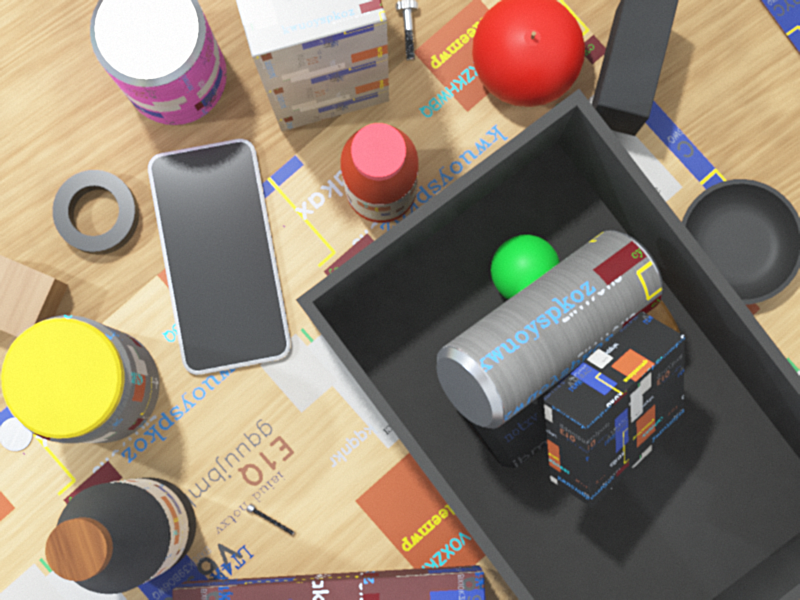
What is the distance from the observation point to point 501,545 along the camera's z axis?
102.3 cm

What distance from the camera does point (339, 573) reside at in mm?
1018

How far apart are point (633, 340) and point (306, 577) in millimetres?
254

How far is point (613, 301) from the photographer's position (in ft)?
2.99

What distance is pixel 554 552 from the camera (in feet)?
3.35

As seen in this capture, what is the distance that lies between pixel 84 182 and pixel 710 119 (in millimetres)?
399

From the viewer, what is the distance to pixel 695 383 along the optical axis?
3.383 ft

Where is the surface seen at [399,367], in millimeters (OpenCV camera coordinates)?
(0, 42, 1032)

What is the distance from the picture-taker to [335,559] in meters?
1.02

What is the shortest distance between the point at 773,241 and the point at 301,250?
0.981 feet

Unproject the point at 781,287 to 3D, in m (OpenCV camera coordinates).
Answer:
(0.238, -0.008, 1.021)

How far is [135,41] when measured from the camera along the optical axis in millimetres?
929

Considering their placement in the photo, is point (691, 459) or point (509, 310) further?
point (691, 459)

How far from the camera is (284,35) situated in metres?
0.84

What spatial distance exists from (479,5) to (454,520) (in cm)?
32.9

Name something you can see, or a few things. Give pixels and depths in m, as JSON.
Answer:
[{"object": "can", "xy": [160, 56], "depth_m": 0.929}]
